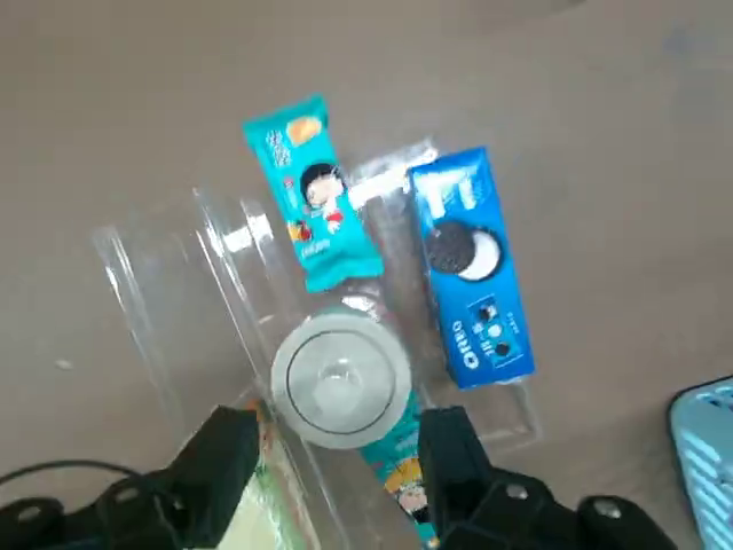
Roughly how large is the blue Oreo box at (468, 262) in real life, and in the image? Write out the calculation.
True size ~ 17.3 cm
Endpoints: (447, 156), (493, 382)
Apparent size = sqrt((493 - 447)**2 + (382 - 156)**2) = 231 px
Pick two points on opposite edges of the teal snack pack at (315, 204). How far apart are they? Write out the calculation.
True size ~ 11.9 cm
Endpoints: (282, 110), (343, 280)
Apparent size = sqrt((343 - 282)**2 + (280 - 110)**2) = 181 px
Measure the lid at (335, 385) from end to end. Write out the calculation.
True size ~ 7.8 cm
Endpoints: (293, 428), (390, 331)
Apparent size = sqrt((390 - 293)**2 + (428 - 331)**2) = 137 px
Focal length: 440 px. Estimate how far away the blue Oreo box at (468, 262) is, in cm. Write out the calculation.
Distance from the camera = focal length * true size / apparent size = 440 * 17.3 / 231 = 33.0 cm
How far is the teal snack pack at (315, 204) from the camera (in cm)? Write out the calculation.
Distance from the camera = focal length * true size / apparent size = 440 * 11.9 / 181 = 28.9 cm
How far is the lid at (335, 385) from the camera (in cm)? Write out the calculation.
Distance from the camera = focal length * true size / apparent size = 440 * 7.8 / 137 = 25.1 cm
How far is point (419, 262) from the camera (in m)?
0.414
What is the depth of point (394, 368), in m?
0.248
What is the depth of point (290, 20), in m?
0.399
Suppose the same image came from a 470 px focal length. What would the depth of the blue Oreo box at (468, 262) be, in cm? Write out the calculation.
Distance from the camera = focal length * true size / apparent size = 470 * 17.3 / 231 = 35.2 cm
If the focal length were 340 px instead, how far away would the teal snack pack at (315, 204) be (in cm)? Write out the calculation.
Distance from the camera = focal length * true size / apparent size = 340 * 11.9 / 181 = 22.4 cm
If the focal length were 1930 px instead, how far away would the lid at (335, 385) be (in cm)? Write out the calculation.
Distance from the camera = focal length * true size / apparent size = 1930 * 7.8 / 137 = 109.9 cm
